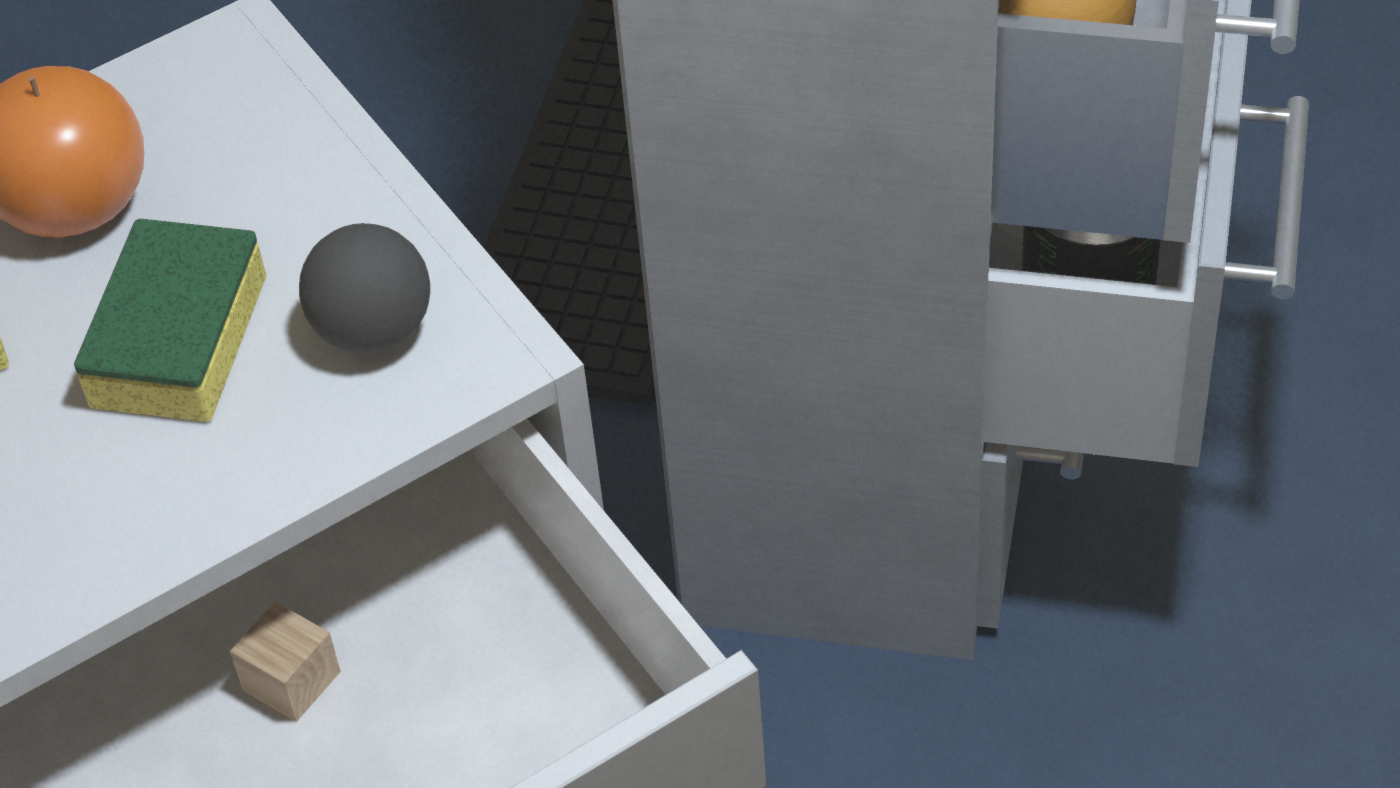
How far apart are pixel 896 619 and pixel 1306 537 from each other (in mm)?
242

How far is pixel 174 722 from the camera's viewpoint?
1245mm

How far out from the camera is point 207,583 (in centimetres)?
117.0

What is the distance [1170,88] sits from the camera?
1.190 metres

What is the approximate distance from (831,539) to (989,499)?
87 mm

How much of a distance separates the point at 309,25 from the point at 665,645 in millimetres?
794

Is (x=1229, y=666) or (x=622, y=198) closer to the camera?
(x=1229, y=666)

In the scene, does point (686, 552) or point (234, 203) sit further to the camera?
point (686, 552)

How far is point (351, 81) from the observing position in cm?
183.3

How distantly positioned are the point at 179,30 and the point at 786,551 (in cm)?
41.1

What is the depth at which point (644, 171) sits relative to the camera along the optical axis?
126.8 cm

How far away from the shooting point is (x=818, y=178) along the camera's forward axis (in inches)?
49.22

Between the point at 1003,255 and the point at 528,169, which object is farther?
the point at 528,169

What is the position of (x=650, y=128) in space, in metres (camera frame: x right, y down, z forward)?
(-0.022, -0.118, 1.246)

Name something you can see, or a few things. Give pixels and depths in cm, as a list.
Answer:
- sponge [171,320]: 121.1 cm
- cube [285,661]: 122.4 cm

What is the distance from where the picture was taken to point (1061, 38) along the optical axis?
46.44 inches

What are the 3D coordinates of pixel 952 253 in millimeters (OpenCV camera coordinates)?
(114, -64, 1272)

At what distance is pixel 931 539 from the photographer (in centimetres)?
144.5
